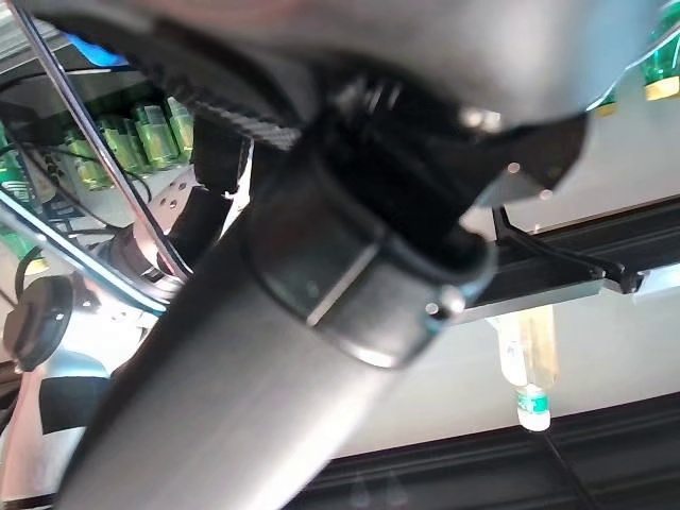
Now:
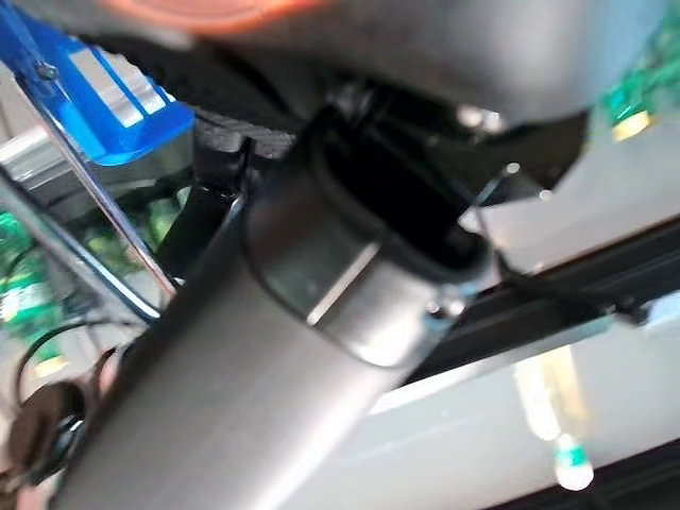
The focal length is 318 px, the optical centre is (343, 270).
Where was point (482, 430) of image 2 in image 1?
[454, 375]
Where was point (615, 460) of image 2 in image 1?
[573, 413]
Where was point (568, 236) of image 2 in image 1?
[573, 200]
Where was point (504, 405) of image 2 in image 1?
[478, 355]
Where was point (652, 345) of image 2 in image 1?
[628, 316]
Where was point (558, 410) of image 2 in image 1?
[530, 363]
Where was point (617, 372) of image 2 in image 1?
[589, 336]
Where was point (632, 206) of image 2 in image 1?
[642, 177]
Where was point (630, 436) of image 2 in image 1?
[588, 394]
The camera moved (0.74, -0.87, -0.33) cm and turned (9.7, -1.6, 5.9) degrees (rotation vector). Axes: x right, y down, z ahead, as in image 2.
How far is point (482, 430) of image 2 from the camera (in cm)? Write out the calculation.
In image 1: (454, 375)
Lens distortion: small
Without the rotation = (454, 375) rotated by (-9.7, 1.6, -5.9) degrees = (487, 426)
Shift in x = 487 - 482 = 5 px, too small to triangulate
Depth by eye ≈ 63.1 cm
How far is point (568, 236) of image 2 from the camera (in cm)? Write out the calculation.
In image 1: (573, 200)
Lens distortion: small
Without the rotation = (573, 200) rotated by (-9.7, 1.6, -5.9) degrees = (574, 231)
Shift in x = 574 - 568 = 6 px, too small to triangulate
Depth by eye ≈ 54.3 cm
